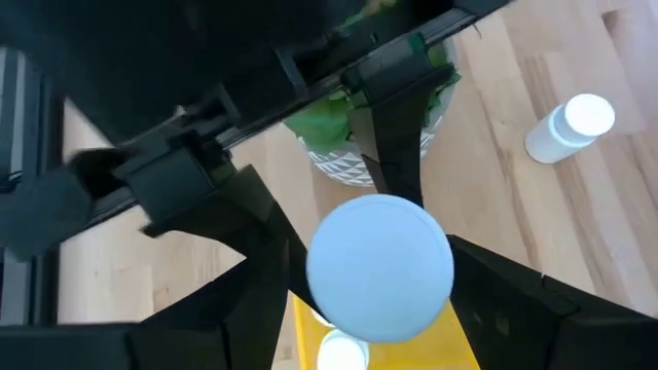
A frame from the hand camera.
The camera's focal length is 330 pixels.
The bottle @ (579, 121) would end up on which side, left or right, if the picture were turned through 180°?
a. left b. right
a

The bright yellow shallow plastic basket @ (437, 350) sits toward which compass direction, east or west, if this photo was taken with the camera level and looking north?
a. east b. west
a

